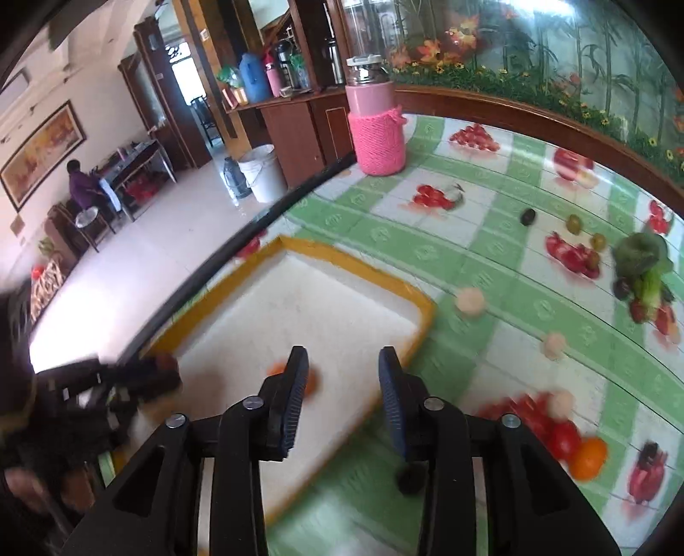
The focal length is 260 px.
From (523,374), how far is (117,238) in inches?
148.03

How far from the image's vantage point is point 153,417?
0.175 meters

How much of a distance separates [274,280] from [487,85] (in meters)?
1.140

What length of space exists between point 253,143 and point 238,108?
15.48 inches

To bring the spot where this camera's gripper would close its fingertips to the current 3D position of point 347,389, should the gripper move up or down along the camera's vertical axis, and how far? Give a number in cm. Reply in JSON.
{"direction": "down", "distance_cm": 4.3}

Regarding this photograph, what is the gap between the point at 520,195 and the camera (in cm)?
29.5

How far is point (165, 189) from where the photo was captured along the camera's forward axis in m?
2.864

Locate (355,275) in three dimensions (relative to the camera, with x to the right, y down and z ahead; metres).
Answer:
(0.014, -0.009, 0.226)

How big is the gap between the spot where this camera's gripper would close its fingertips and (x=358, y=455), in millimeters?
90

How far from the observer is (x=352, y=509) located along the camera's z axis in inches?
5.21

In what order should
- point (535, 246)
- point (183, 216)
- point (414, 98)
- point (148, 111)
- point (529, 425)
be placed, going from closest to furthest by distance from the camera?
point (529, 425) → point (535, 246) → point (414, 98) → point (183, 216) → point (148, 111)

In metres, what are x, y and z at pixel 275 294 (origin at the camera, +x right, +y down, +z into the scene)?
(-0.066, 0.010, 0.264)

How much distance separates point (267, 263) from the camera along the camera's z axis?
27.9 centimetres

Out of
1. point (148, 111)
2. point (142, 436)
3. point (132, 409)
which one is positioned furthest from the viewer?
point (148, 111)

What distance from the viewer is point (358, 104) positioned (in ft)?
0.962

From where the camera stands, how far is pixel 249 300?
266mm

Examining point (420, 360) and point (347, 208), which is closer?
point (420, 360)

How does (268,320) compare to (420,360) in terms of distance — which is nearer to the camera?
(420,360)

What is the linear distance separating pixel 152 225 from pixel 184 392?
2.846m

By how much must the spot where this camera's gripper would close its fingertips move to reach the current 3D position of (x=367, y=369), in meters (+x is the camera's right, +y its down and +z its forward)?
(0.021, 0.029, 0.068)

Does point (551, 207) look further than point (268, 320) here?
Yes

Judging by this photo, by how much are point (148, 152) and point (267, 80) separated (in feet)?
7.648

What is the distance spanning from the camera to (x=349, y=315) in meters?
0.232

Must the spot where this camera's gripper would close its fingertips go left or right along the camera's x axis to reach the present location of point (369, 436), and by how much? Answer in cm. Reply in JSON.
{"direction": "right", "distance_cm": 2.0}

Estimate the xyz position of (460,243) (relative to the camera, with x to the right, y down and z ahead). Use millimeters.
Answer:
(130, -45, 260)

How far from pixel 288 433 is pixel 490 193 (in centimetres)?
36.8

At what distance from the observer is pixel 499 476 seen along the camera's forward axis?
1.75 inches
